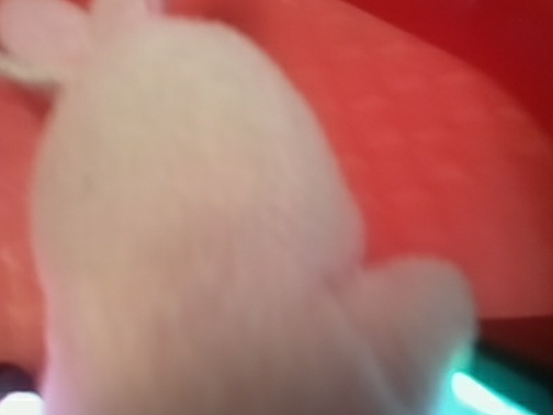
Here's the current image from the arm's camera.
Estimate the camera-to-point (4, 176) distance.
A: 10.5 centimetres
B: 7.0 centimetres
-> B: 7.0 centimetres
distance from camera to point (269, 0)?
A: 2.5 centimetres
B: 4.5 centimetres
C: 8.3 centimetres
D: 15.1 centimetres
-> C: 8.3 centimetres
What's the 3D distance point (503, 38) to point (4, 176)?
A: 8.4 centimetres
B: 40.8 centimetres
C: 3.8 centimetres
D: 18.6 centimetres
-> A: 8.4 centimetres
